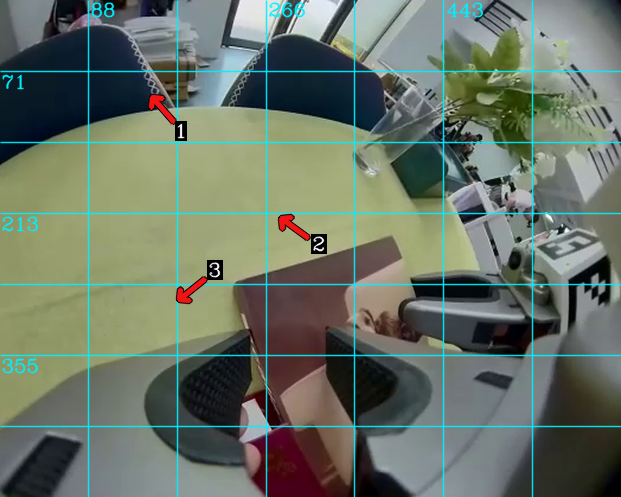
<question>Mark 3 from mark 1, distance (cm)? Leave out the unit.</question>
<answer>23.0</answer>
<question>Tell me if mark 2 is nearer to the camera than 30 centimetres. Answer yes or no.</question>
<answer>Yes.</answer>
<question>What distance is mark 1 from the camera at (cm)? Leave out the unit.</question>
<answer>11.8</answer>
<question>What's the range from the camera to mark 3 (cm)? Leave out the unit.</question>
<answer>10.3</answer>
